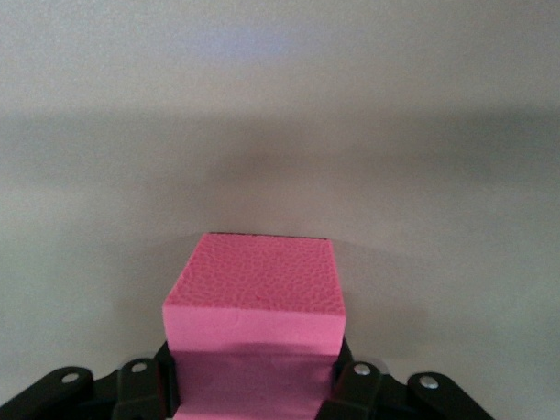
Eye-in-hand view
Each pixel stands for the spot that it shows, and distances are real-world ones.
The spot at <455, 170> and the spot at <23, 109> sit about 184 mm from each other.
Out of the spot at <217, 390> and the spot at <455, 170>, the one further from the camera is the spot at <455, 170>.
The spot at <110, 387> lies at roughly 110 mm from the camera.
